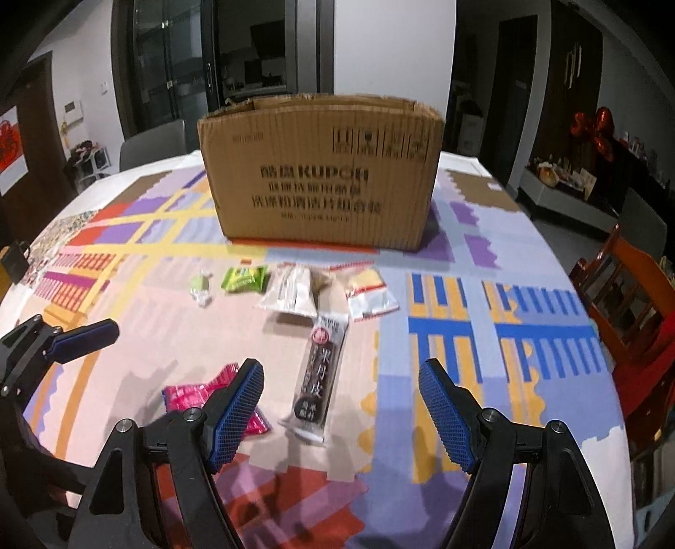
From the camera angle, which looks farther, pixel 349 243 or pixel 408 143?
pixel 349 243

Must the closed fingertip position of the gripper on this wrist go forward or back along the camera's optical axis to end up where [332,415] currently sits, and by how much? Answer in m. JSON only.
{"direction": "forward", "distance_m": 0.037}

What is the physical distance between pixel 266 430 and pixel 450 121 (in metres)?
3.745

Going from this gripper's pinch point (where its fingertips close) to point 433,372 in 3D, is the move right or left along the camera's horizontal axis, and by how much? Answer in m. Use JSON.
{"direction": "right", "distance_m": 0.039}

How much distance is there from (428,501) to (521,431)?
0.105m

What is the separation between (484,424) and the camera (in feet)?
0.228

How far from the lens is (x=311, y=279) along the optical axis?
0.217 metres

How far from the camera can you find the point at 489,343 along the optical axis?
8.03 inches

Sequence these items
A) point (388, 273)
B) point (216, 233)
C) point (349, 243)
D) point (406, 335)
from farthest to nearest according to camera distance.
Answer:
point (216, 233), point (349, 243), point (388, 273), point (406, 335)

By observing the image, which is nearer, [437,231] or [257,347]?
[257,347]

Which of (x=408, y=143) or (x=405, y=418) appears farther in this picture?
(x=408, y=143)

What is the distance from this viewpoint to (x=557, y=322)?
0.215m

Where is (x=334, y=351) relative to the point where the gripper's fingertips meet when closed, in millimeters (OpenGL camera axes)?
(-6, -9, -63)

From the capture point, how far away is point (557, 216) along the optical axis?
1.724 metres

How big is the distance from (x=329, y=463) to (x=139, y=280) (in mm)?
295

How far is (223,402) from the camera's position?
0.082 m

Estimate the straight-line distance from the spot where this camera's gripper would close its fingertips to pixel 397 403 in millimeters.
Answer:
73

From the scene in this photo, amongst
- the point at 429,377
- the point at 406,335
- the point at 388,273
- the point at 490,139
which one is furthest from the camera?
the point at 490,139

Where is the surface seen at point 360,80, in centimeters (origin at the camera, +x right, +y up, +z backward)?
(9.7, 105.0, -98.6)

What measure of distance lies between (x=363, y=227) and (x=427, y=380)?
188 mm

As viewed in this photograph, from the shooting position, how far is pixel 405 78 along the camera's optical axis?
948 millimetres

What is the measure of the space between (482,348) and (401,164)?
0.176 meters

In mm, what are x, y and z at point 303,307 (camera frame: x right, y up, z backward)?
(-30, -13, -200)

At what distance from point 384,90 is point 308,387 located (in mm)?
1390

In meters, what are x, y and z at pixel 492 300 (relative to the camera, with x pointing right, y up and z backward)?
(0.157, -0.010, -0.237)

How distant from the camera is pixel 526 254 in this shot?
292 mm

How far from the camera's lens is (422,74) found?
36.03 inches
